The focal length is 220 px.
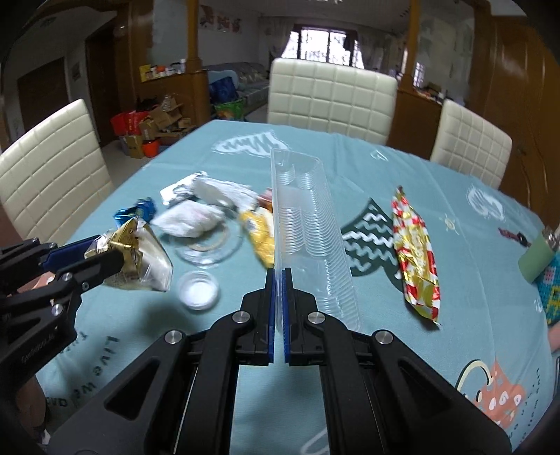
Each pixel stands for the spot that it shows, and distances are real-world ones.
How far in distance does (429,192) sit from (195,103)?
227.0 centimetres

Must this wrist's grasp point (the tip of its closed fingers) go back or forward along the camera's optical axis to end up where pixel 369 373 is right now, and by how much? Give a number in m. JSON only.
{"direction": "back", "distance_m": 0.071}

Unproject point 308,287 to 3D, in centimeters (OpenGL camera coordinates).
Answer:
(2.0, -4.3, -14.4)

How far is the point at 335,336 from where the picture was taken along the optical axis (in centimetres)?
6.7

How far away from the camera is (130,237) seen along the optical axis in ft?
0.416

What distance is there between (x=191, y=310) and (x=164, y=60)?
9.400ft

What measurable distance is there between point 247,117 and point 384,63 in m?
3.475

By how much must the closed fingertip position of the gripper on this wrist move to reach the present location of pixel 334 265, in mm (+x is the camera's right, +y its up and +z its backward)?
(39, 7, -22)

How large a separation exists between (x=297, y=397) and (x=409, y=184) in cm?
41.0

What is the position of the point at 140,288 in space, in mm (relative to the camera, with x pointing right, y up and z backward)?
(-99, -46, -127)

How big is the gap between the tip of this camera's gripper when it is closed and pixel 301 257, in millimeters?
31

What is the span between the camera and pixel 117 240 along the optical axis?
12.1cm

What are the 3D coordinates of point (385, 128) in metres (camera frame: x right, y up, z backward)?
(0.326, 0.297, -0.561)

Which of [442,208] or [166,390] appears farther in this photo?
[442,208]

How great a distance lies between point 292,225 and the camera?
0.540ft

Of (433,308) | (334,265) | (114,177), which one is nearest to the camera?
(334,265)

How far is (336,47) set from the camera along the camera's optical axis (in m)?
3.939

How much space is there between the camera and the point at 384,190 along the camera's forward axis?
0.348 meters

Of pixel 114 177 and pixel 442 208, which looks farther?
pixel 114 177

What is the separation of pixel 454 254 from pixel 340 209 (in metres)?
0.198

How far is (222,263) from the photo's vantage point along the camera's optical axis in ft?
0.747

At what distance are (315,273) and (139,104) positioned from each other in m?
2.676

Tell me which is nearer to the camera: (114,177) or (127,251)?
(127,251)

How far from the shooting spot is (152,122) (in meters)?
1.823

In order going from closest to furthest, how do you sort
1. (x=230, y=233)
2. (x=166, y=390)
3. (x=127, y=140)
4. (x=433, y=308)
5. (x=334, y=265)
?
(x=166, y=390)
(x=334, y=265)
(x=433, y=308)
(x=230, y=233)
(x=127, y=140)

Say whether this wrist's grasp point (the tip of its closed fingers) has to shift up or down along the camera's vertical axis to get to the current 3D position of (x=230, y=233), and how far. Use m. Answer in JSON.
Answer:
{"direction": "up", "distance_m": 0.025}

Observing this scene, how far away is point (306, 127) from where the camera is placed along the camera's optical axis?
2.098ft
